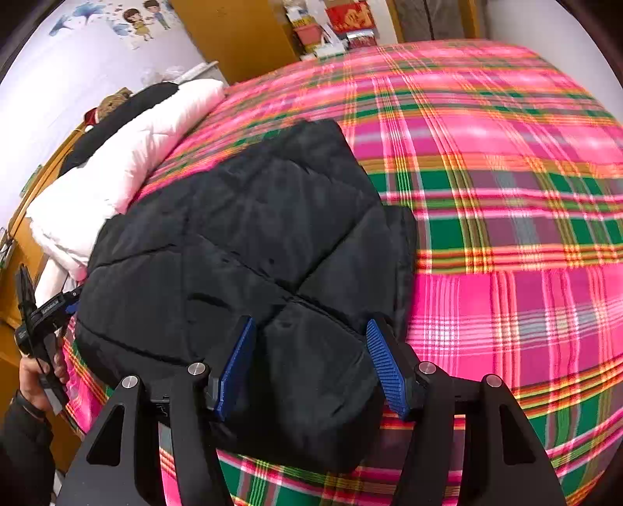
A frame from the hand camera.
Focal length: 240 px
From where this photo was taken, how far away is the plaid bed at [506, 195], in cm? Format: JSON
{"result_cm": 19.3}
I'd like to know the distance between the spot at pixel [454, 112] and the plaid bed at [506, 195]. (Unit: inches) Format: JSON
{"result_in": 8.0}
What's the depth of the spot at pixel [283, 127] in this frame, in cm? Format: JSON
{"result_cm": 43.5}
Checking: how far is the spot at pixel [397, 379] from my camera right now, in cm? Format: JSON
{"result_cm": 7.0}
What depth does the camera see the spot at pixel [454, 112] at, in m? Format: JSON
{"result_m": 0.289}
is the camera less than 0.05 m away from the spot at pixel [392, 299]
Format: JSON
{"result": false}
